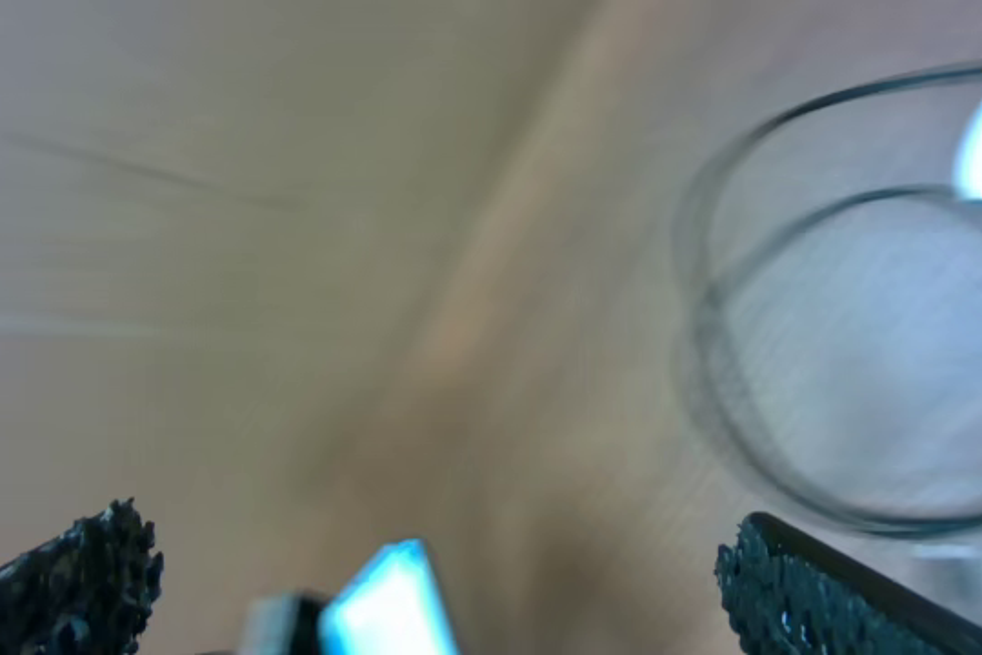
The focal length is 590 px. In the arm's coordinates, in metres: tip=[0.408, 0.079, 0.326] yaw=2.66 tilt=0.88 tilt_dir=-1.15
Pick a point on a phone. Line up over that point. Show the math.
Phone: pixel (386, 619)
Where the gripper would land: (856, 420)
Offset right in the picture ≈ -0.183 m
Offset up in the picture ≈ -0.106 m
Picture right, in the arm's axes = (cos(yaw), sin(yaw)) = (cos(2.66), sin(2.66)) = (-0.886, 0.463)
Picture up, in the arm's axes = (-sin(yaw), cos(yaw)) = (-0.463, -0.886)
Move = offset right × picture right + offset up × picture up = -0.183 × (-0.886, 0.463) + (-0.106) × (-0.463, -0.886) = (0.211, 0.009) m
Goal = tip + move = (0.408, 0.079) + (0.211, 0.009) = (0.619, 0.088) m
Length of the move = √(0.211² + 0.009²) = 0.211 m
Already lined up (within 0.02 m)? 0.211 ≥ 0.02, so no
